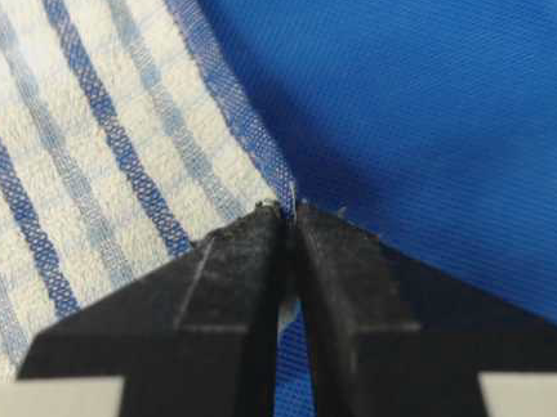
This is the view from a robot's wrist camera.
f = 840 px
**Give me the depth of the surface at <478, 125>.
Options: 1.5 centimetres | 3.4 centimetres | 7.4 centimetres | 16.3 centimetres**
16.3 centimetres

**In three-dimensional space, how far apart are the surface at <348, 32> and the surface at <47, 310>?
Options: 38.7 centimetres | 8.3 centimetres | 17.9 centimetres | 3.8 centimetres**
8.3 centimetres

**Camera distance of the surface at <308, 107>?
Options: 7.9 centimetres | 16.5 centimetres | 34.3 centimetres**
16.5 centimetres

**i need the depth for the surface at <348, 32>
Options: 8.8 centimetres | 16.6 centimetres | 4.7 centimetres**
16.6 centimetres

